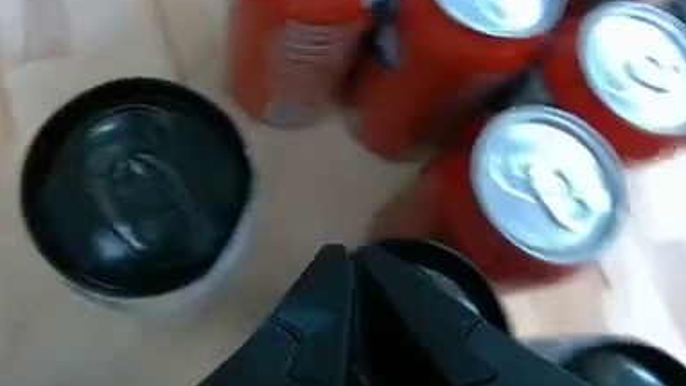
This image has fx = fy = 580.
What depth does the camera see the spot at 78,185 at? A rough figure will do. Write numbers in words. Five inches
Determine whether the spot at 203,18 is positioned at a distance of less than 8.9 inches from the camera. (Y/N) N
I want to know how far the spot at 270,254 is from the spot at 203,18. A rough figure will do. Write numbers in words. Seven inches
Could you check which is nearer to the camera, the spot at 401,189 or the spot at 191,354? The spot at 191,354
